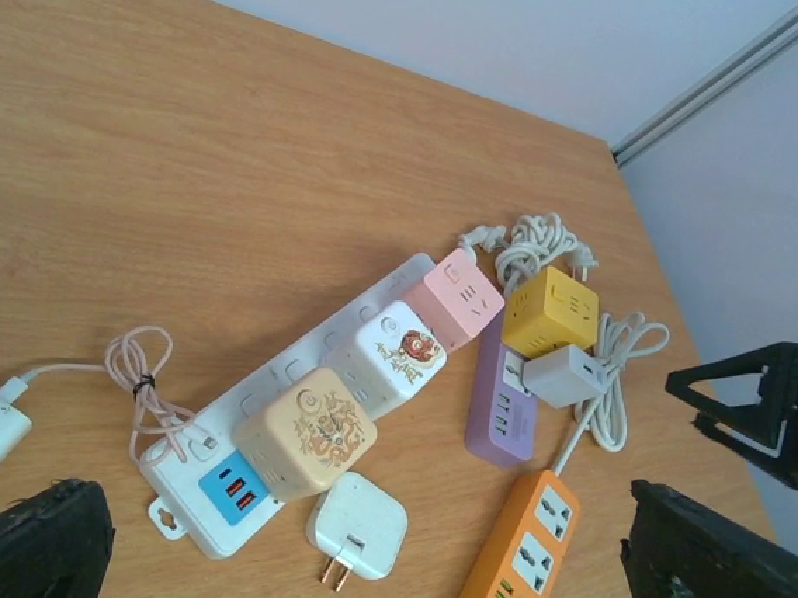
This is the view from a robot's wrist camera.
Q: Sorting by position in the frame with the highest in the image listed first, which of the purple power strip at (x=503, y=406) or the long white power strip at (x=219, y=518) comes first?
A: the purple power strip
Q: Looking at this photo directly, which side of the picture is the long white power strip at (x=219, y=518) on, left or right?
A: left
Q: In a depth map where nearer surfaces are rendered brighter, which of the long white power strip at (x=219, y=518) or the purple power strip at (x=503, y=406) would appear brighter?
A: the long white power strip
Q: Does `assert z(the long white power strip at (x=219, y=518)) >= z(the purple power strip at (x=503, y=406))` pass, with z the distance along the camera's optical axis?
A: no
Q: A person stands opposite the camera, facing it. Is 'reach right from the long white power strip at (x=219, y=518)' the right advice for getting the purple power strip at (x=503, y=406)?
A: no
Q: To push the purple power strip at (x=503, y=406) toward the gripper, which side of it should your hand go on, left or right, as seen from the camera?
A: right
